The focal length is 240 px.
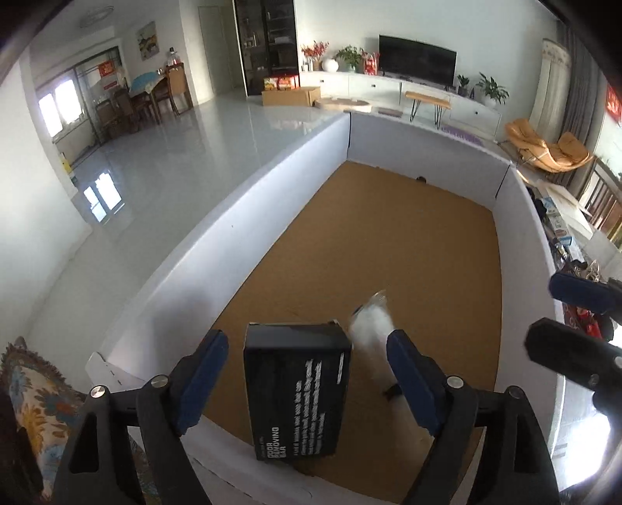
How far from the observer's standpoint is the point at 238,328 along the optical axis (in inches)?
8.94

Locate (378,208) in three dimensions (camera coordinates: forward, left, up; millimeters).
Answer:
(327, -106, 88)

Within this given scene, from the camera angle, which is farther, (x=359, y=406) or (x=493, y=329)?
(x=493, y=329)

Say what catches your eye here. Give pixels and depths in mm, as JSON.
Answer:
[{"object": "white console", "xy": [389, 87], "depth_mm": 1991}]

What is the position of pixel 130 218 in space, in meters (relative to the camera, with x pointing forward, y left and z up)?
(1.335, 1.235, 0.366)

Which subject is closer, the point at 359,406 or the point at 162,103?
the point at 359,406

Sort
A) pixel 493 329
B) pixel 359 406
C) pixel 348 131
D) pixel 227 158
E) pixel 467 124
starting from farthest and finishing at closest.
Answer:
pixel 467 124 > pixel 227 158 > pixel 348 131 > pixel 493 329 > pixel 359 406

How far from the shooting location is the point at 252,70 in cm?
235.5

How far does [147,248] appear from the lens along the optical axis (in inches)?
44.41

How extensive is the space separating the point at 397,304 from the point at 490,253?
0.18 metres

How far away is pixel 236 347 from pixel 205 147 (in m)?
2.20

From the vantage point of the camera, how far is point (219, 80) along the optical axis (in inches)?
114.02

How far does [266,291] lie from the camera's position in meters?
0.25

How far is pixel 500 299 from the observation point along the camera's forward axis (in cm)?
22.5

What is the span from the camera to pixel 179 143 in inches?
80.89

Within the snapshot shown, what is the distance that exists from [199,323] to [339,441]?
16.6cm

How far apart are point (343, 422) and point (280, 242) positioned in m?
0.21

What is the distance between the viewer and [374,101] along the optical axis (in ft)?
7.19
